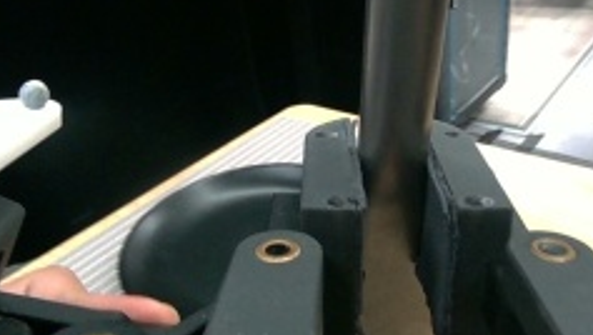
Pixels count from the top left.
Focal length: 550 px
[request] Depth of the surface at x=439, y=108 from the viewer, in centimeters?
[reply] 166.1 cm
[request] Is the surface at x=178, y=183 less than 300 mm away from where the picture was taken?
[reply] no
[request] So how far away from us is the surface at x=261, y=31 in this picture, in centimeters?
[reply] 157.6 cm
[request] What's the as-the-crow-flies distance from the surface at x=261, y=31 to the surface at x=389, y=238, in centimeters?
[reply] 155.2 cm
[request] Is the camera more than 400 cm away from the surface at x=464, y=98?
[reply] no
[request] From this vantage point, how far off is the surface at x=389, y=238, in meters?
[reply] 0.083 m
